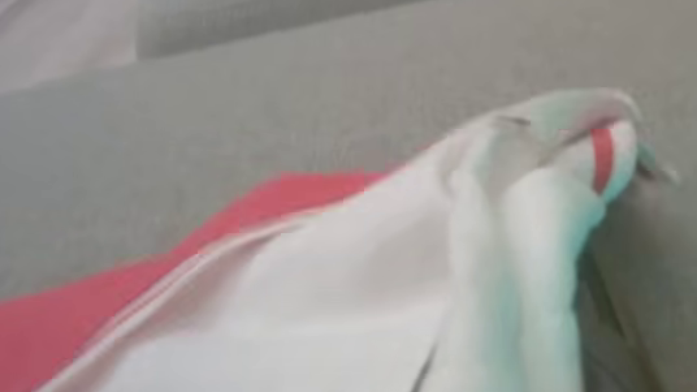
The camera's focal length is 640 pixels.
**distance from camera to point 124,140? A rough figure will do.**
30cm

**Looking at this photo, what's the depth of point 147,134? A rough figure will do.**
30cm

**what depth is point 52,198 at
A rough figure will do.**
28cm

